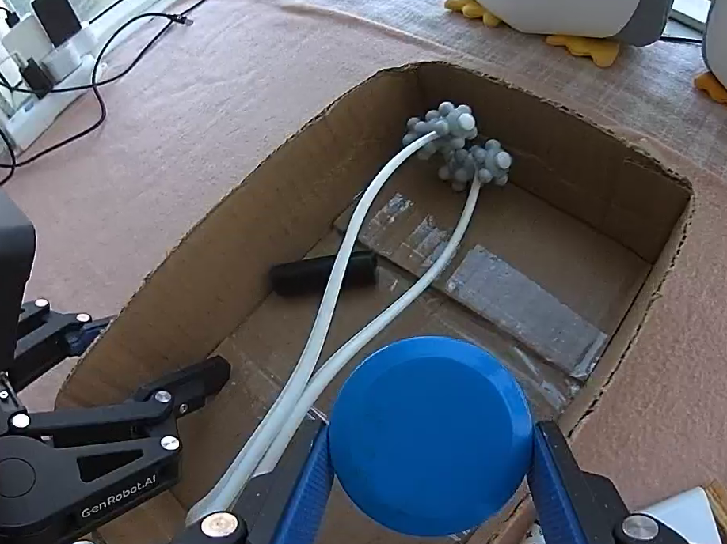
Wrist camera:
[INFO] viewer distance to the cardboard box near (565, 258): 23.7cm
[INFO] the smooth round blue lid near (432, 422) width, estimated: 4.7cm
